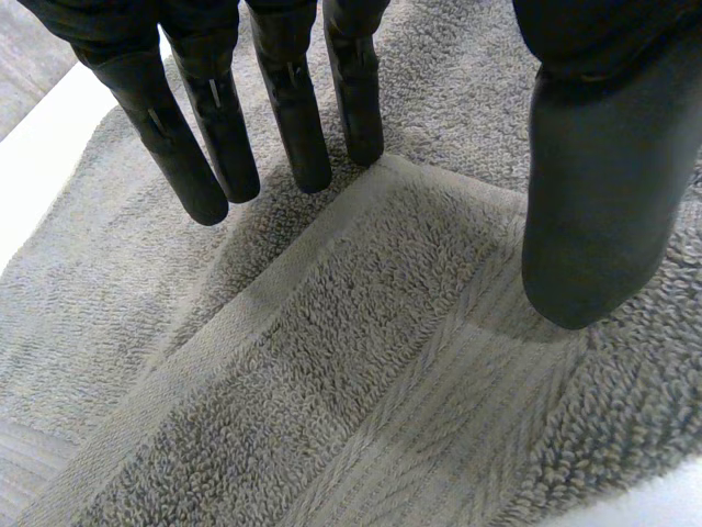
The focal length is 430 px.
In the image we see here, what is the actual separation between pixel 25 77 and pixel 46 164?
0.197 metres

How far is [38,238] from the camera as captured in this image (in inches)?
10.94

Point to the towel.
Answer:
(362, 363)

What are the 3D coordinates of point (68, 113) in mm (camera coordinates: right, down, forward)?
(-329, -178, 494)

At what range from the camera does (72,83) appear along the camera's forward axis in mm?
544

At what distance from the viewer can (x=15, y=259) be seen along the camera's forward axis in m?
0.274

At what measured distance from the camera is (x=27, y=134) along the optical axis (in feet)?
1.692

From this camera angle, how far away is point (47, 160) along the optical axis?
17.61 inches

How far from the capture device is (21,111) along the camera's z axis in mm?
550

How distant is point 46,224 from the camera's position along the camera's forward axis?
0.936ft

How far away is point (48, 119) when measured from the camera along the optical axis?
51.2 cm

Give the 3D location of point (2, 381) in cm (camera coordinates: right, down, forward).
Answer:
(-17.0, 5.6, 20.8)
